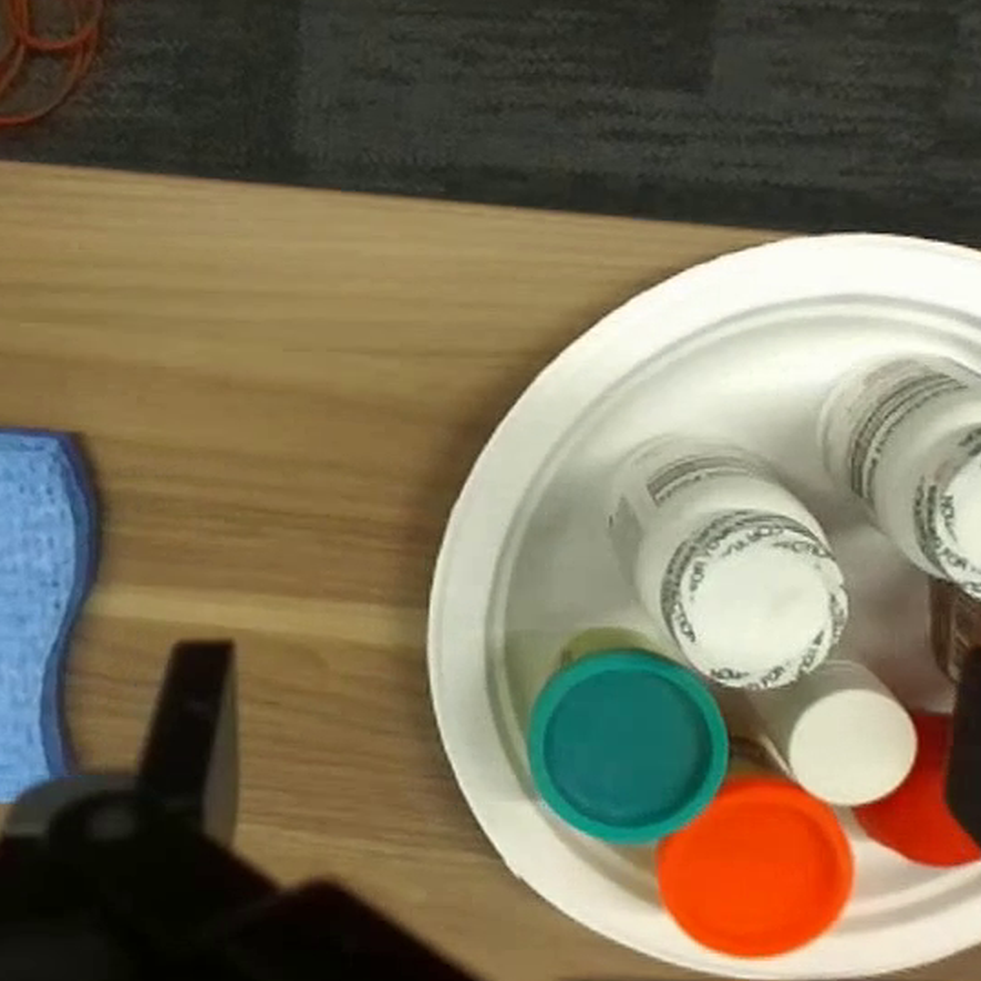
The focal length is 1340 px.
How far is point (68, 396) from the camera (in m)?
0.385
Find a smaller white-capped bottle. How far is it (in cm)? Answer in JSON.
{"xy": [717, 536], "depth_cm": 30.0}
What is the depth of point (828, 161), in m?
1.379
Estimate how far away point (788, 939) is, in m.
0.357
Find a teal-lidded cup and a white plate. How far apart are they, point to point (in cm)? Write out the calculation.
Teal-lidded cup: pixel (628, 737), depth ≈ 34.7 cm
White plate: pixel (717, 354), depth ≈ 36.2 cm
Gap in the image plane ≈ 10.5 cm
Depth gap = 36.2 − 34.7 = 1.5 cm
Total distance = √(gap in the image plane² + depth gap²) = √(10.5² + 1.5²) = 10.6 cm
